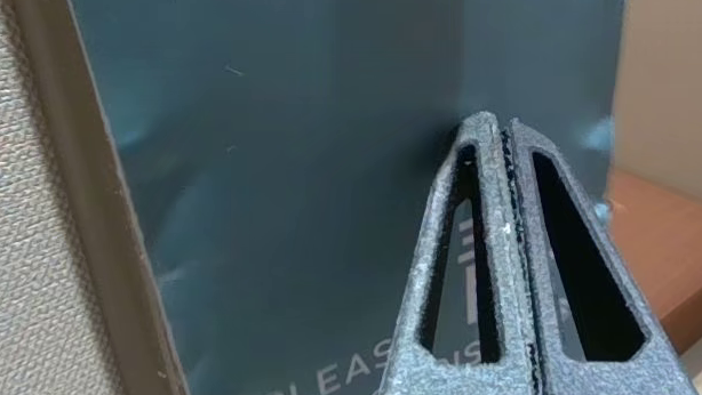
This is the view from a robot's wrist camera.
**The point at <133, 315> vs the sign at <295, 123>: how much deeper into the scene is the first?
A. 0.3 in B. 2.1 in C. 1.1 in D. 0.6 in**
B

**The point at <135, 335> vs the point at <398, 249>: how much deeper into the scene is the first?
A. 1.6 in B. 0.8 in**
A

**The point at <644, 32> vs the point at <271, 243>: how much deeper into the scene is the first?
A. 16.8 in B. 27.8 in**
B

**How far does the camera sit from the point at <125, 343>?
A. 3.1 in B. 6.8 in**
B

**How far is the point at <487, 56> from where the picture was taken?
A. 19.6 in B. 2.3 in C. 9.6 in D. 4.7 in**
D

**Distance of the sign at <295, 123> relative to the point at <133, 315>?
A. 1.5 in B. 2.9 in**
B

